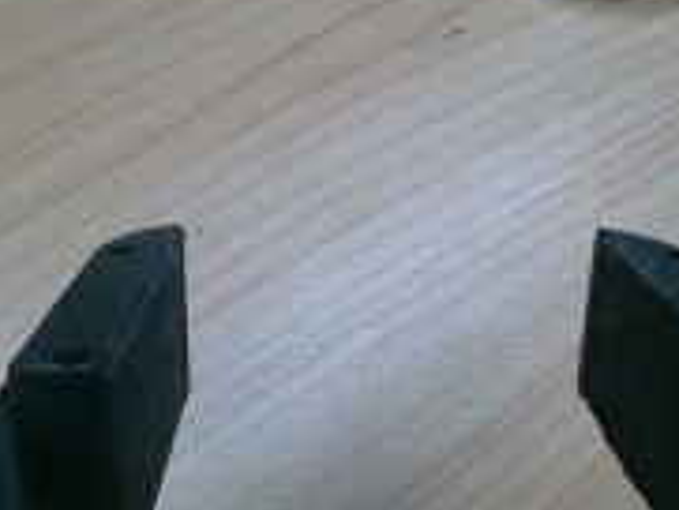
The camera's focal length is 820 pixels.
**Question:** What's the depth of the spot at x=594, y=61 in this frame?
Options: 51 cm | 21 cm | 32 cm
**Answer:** 21 cm

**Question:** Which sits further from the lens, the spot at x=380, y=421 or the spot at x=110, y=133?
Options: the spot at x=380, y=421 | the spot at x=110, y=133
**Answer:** the spot at x=110, y=133

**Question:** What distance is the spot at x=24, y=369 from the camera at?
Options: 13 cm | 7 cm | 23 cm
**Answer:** 7 cm

